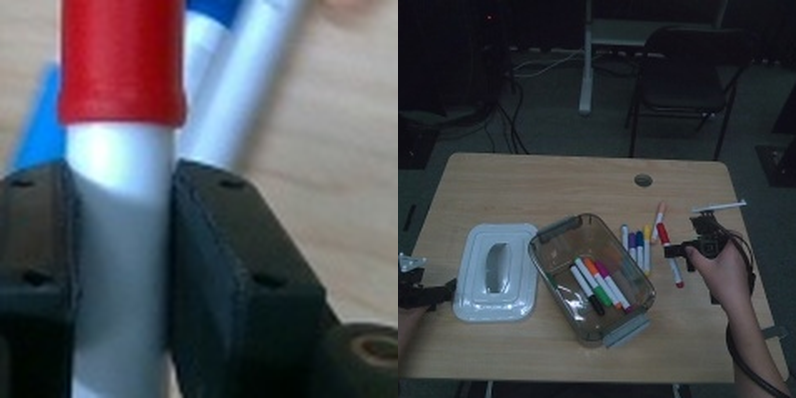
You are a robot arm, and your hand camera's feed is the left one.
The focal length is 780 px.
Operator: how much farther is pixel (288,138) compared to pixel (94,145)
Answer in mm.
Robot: approx. 135 mm
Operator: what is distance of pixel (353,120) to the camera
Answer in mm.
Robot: approx. 228 mm
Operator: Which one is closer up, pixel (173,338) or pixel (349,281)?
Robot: pixel (173,338)
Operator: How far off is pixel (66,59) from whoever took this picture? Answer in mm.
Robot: approx. 97 mm
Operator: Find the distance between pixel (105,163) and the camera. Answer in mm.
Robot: approx. 96 mm
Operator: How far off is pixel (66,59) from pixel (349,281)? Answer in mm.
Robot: approx. 139 mm
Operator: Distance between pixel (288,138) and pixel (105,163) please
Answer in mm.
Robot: approx. 140 mm
